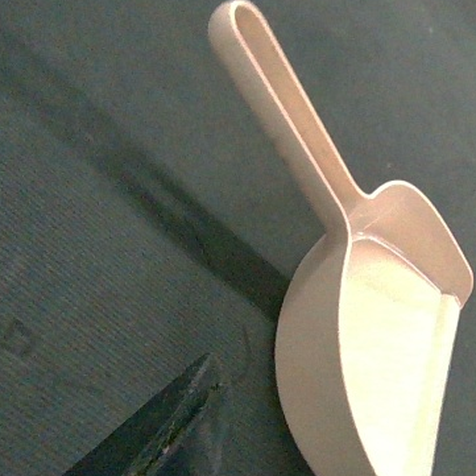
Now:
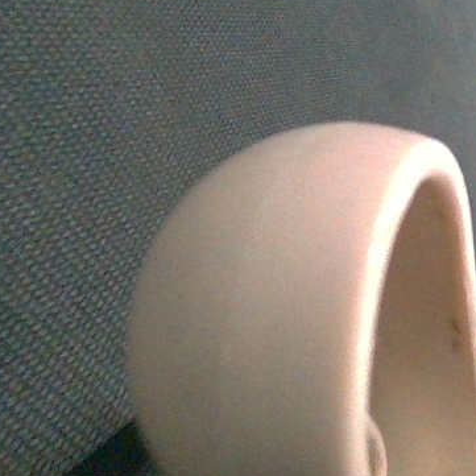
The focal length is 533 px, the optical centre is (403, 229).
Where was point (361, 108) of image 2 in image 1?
hidden
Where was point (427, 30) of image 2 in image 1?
[338, 43]
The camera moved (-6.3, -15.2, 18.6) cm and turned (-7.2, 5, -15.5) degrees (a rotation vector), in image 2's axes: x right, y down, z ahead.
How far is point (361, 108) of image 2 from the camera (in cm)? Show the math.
In image 1: hidden, so can't triangulate
Depth ≈ 22.1 cm
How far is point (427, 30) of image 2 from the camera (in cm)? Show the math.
In image 1: (338, 43)
Lens distortion: small
With the camera's turn undone = (338, 43) rotated by (7.2, -5, 15.5) degrees = (351, -56)
Parallax in y = -56 - 30 = -86 px
Pixels from centre = -56 - 229 = -285 px
Depth = (focal length * move down - pixels from centre * move ahead) / parallax = (533 * (-15.2) - (-285) * 18.6) / (-86) = (-8101.6 - (-5301)) / (-86) = -2800.6 / (-86) = 32.6 cm
